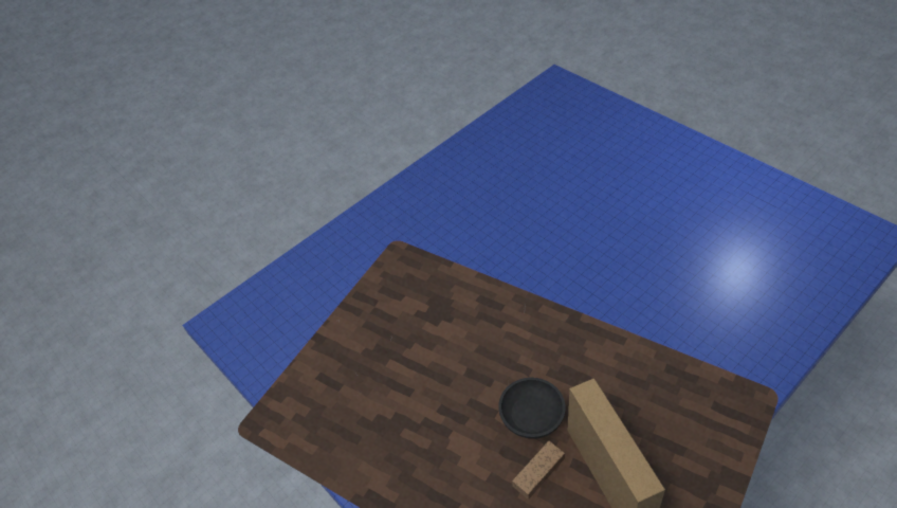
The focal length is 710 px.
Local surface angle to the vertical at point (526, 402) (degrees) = 89 deg
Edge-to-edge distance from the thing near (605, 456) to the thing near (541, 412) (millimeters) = 8mm
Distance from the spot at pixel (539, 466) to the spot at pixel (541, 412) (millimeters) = 84mm
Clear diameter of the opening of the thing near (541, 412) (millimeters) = 79mm
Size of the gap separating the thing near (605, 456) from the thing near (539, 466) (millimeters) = 22mm
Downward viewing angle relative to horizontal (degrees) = 49 deg
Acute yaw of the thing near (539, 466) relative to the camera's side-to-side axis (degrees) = 46 deg
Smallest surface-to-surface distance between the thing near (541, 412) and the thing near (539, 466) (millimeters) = 7mm
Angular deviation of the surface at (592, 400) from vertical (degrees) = 90 deg
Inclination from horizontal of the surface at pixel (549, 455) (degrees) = 0 deg
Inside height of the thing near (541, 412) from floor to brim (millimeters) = 19mm
